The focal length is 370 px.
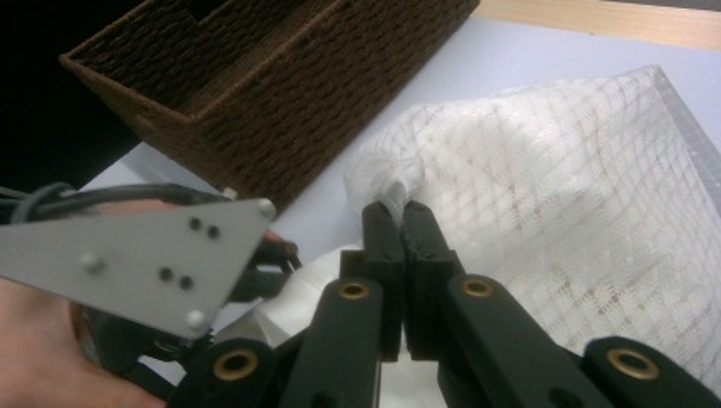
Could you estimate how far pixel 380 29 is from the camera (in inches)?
13.11

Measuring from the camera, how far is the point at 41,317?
144mm

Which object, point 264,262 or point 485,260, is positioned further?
point 264,262

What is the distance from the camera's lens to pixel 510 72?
0.37 metres

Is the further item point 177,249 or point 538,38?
point 538,38

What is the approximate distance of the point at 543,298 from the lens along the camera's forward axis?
16.4 cm

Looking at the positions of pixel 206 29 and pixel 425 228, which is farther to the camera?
pixel 206 29

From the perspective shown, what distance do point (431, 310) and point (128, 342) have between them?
0.442ft

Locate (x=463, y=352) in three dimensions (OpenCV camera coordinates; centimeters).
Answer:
(1.8, 2.5, 6.3)

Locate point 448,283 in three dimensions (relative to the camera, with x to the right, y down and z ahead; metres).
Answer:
(0.017, 0.015, 0.072)

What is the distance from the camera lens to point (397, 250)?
0.270 ft

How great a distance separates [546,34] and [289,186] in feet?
1.01

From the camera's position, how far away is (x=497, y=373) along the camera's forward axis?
0.05 metres

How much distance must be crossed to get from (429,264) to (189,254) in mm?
89

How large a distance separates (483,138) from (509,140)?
1.1cm

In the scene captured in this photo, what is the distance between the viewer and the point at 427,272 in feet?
0.25

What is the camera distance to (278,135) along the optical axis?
0.30 m

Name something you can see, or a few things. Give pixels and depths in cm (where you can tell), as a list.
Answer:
- mesh bag (577, 211)
- basket (281, 94): 28.7 cm
